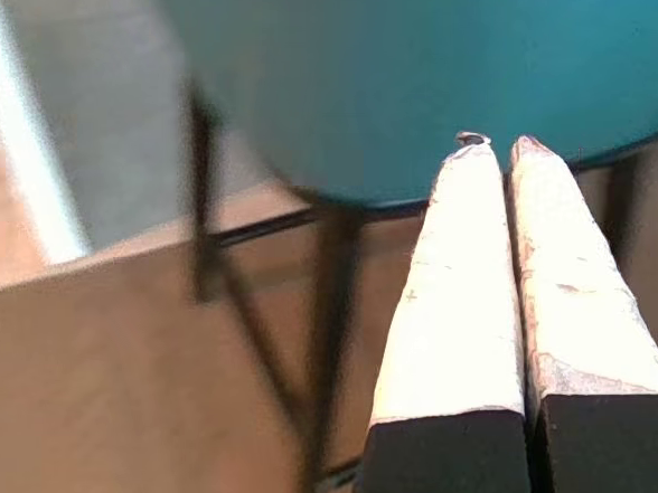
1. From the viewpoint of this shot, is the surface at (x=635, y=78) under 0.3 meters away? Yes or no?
No.
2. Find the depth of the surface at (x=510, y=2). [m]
0.300 meters.
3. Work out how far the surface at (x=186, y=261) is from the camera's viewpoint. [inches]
43.2 inches.
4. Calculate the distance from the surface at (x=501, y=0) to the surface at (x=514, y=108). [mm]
78 millimeters.
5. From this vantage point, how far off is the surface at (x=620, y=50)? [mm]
347 millimeters.
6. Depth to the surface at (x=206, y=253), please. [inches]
38.3 inches.
